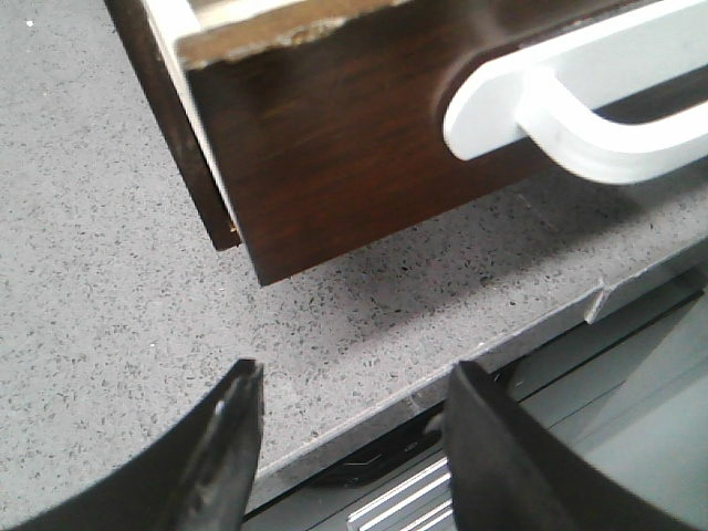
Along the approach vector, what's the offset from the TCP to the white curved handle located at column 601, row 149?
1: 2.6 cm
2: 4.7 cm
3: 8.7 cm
1
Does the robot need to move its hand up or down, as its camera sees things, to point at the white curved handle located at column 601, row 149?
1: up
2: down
1
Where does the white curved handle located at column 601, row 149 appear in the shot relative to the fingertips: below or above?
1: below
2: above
2
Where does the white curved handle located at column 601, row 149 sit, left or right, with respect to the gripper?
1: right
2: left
1
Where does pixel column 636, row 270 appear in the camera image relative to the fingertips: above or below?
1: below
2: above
2
